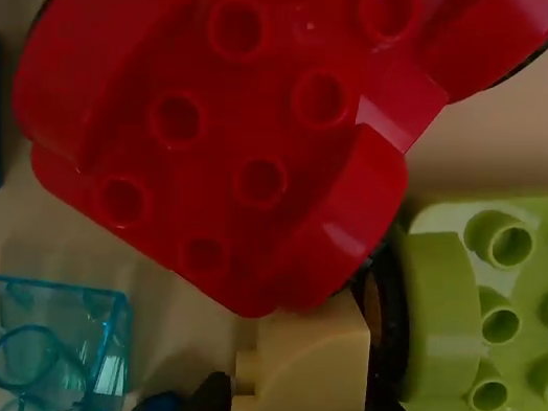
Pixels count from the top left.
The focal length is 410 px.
Query: how far sideways is the pale yellow block near (x=312, y=396) from the tool tip
Report lengths in millimetres. Format: JSON Positive means right.
Result: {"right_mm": 4}
